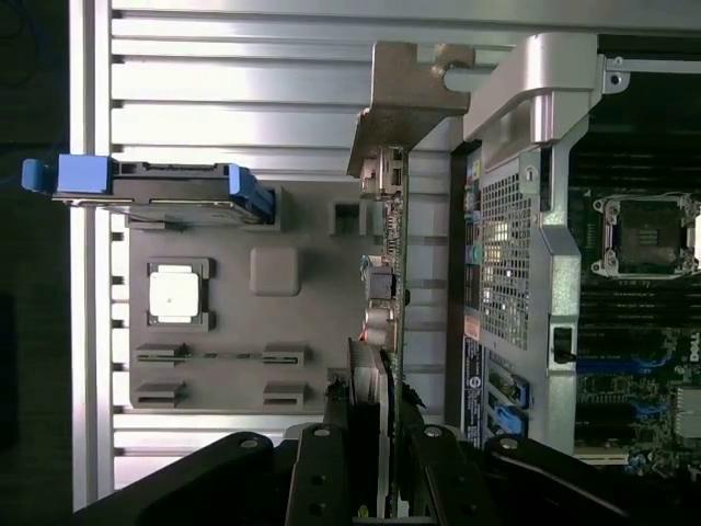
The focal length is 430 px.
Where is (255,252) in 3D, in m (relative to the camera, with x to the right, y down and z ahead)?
(-0.055, -0.009, 0.253)

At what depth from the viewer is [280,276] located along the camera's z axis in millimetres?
252

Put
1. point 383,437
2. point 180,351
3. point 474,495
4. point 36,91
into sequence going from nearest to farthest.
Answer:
point 474,495 → point 383,437 → point 180,351 → point 36,91

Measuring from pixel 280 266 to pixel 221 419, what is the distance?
22.0cm

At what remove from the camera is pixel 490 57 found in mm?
398

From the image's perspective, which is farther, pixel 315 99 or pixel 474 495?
pixel 315 99

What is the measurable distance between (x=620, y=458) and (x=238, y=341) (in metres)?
0.361

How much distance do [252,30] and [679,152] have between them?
1.325 feet

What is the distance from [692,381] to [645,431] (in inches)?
2.47

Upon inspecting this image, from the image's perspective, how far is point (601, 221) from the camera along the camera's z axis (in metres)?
0.386

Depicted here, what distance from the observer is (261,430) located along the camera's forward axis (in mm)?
403

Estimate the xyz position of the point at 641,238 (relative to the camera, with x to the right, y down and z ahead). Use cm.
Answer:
(26.4, -2.7, 38.6)

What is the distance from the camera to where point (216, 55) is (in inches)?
15.50

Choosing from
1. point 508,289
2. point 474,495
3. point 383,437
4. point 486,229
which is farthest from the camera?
point 486,229

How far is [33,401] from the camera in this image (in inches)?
49.76

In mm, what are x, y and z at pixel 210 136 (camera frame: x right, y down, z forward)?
(-128, -121, 396)

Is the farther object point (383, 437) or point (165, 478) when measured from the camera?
point (383, 437)

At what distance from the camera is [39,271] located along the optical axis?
1255mm

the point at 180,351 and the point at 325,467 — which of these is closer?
the point at 325,467

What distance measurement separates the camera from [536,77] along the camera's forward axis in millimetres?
233

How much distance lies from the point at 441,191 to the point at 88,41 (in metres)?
0.356

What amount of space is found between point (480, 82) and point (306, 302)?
26.1 centimetres

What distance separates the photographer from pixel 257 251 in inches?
9.95
